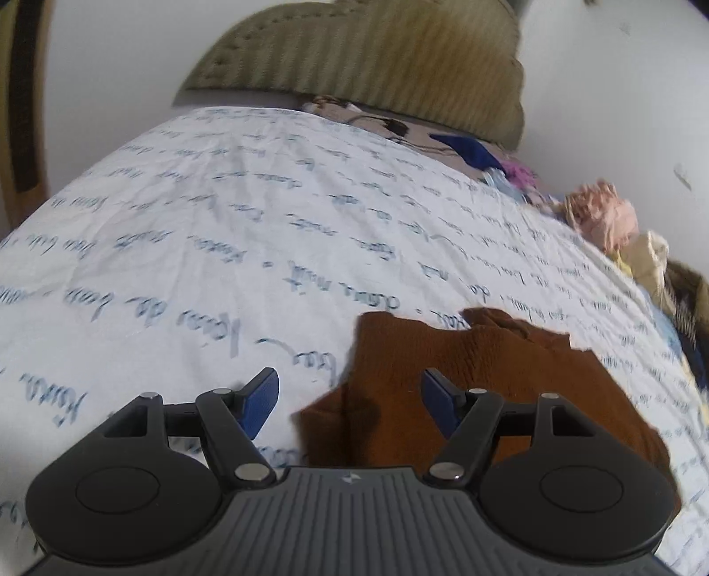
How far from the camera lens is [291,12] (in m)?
0.688

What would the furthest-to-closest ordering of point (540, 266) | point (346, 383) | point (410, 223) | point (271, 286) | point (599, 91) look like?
1. point (599, 91)
2. point (540, 266)
3. point (410, 223)
4. point (271, 286)
5. point (346, 383)

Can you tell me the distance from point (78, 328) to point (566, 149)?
255.1 cm

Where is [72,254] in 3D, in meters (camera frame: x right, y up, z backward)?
(-0.209, 0.031, -0.186)

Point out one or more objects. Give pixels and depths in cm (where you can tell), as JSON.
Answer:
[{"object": "brown knitted garment", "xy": [465, 390]}, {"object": "tan ribbed headboard", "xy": [377, 58], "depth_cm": 96.3}, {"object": "white bedsheet", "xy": [199, 247], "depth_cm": 22.1}]

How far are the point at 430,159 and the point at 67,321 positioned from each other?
58.9 cm

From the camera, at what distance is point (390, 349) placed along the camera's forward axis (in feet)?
0.746

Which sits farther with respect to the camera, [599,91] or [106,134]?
[599,91]

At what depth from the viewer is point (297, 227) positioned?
0.932ft

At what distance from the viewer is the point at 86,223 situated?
21.8cm

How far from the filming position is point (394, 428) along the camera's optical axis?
0.587ft

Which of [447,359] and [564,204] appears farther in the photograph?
[564,204]

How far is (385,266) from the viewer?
0.987 ft

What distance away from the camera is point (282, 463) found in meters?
0.152

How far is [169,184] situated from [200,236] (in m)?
0.117

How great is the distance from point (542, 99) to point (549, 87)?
0.126m

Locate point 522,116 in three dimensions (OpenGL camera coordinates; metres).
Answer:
(1.161, 1.198, -1.772)

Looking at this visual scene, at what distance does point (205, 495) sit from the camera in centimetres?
4.7
